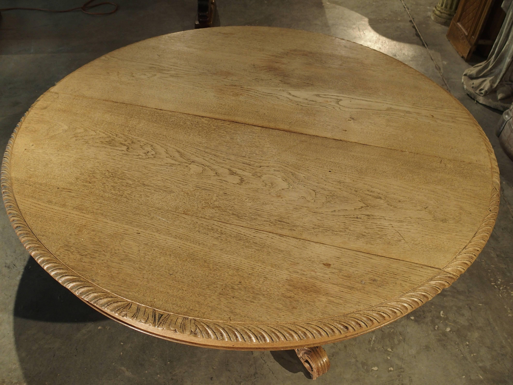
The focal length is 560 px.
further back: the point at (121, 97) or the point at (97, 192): point at (121, 97)
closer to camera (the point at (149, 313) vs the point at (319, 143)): point at (149, 313)
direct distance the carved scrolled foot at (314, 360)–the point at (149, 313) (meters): 0.69
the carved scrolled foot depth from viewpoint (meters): 1.91
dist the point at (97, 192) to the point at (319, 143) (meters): 0.74
